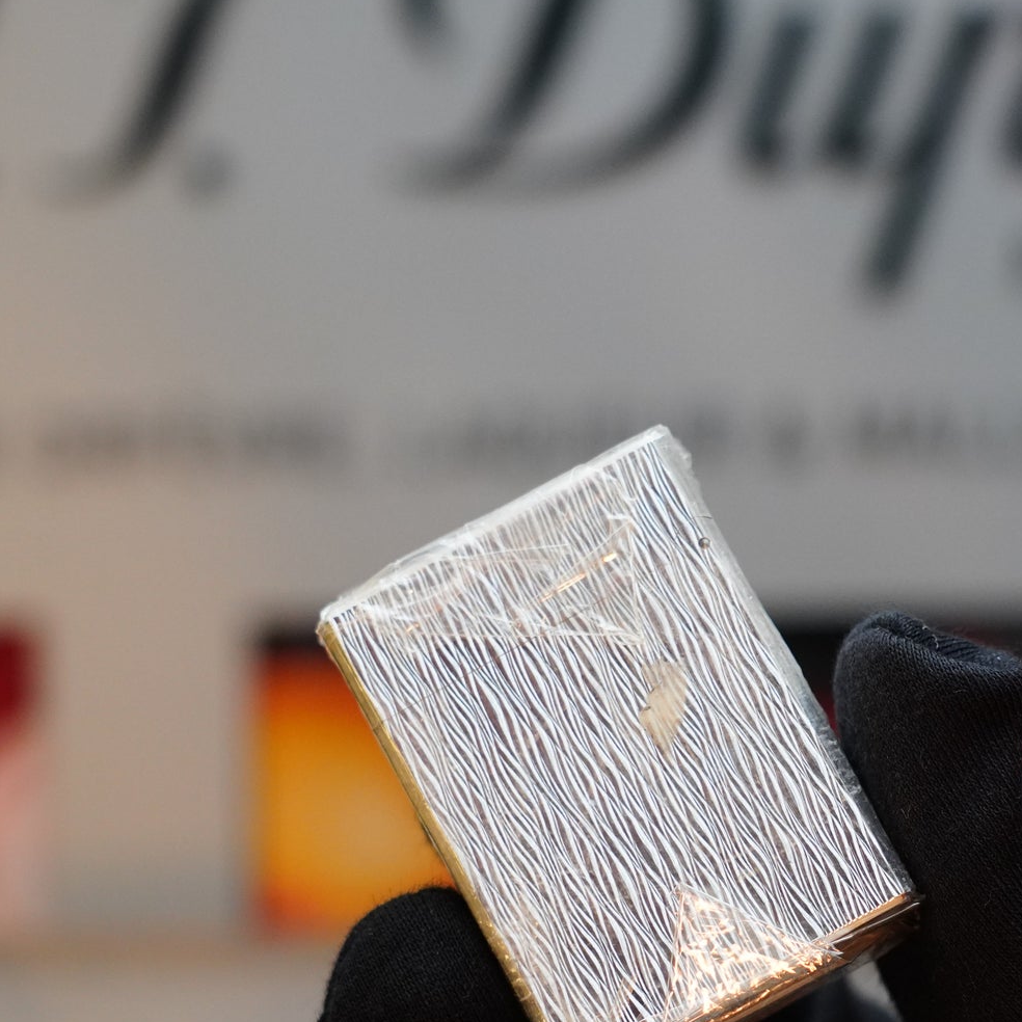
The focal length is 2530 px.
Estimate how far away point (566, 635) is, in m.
0.225
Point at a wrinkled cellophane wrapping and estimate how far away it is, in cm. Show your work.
Position in the image: (619, 764)
Opposite edges: (488, 515), (744, 1020)
Apparent size = sqrt((744 - 488)**2 + (1020 - 515)**2) = 566 px
Actual size ~ 5.0 cm
Depth = focal length * actual size / apparent size = 2530 * 5.0 / 566 = 22.3 cm
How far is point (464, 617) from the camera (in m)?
0.225
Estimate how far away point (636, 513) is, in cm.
22.7
